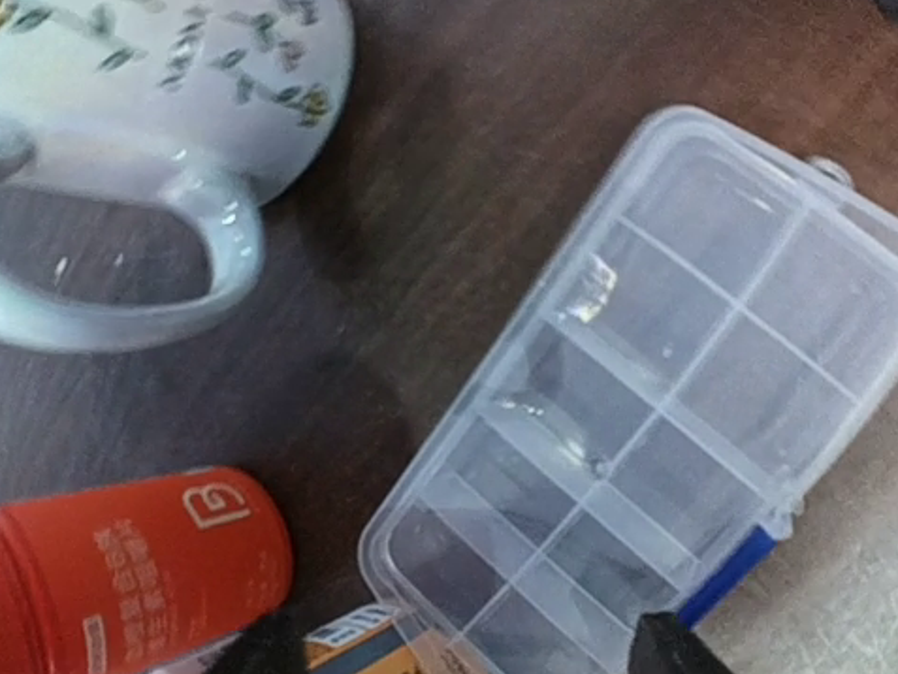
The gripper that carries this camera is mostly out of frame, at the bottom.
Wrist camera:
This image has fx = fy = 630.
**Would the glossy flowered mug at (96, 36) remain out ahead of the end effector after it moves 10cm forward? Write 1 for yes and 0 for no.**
0

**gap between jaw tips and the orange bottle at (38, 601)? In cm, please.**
9.6cm

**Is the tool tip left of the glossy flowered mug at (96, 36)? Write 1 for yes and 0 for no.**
0

